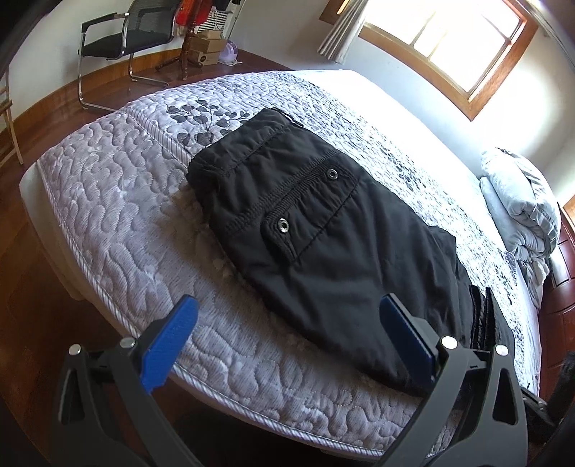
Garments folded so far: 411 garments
Q: What's the 3D distance the quilted bed at column 119, row 201 to pixel column 365, row 61?
A: Approx. 89.8 inches
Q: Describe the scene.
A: A dark garment with metal snaps is spread out on a bed with a patterned, quilted cover. A blue-tipped gripper reaches in from the bottom of the view. Behind the bed are a black chair and some boxes on a dark floor, with a skylight in the sloped ceiling.
Q: What depth does the camera see the quilted bed at column 119, row 201 at?
A: Approx. 6.7 inches
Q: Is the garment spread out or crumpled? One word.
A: Spread
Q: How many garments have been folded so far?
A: So far, 411 garments have been folded.
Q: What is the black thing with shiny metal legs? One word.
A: Chair
